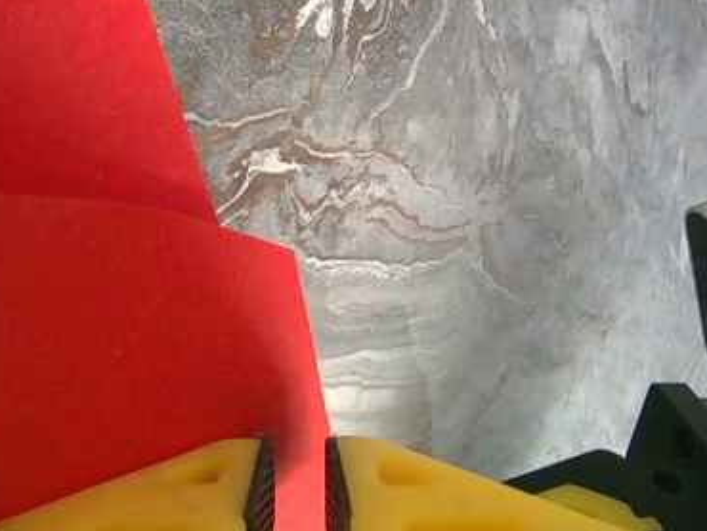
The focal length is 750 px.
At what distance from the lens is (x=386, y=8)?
4.61 inches

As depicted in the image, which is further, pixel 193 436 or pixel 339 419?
pixel 339 419

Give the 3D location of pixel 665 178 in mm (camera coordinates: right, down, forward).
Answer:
(130, -37, 321)

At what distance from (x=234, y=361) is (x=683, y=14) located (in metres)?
0.27

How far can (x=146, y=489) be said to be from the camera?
0.248 ft

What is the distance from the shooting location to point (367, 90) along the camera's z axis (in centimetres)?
11.8

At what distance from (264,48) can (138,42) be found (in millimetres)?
23

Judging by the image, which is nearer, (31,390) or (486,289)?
(31,390)

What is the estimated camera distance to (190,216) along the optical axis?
0.279ft

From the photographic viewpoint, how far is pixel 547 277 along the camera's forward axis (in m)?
0.21

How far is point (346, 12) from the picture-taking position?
0.11 m

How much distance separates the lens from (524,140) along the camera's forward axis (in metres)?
0.18

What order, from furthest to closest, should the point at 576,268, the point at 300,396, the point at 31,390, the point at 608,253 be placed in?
the point at 608,253 > the point at 576,268 > the point at 300,396 > the point at 31,390

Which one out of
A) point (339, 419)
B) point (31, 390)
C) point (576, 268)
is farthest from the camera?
point (576, 268)

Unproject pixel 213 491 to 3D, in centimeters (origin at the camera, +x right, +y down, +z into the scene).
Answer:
(-1.4, 2.2, 7.6)

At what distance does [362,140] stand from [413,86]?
0.057 ft

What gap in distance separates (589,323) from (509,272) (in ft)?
0.28

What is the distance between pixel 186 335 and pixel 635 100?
215 millimetres

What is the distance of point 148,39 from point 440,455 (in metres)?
0.13

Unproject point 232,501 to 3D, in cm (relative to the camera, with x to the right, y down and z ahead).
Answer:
(-1.2, 2.3, 7.4)

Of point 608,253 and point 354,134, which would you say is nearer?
point 354,134

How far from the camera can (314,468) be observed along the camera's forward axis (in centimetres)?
11.0

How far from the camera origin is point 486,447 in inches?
7.91
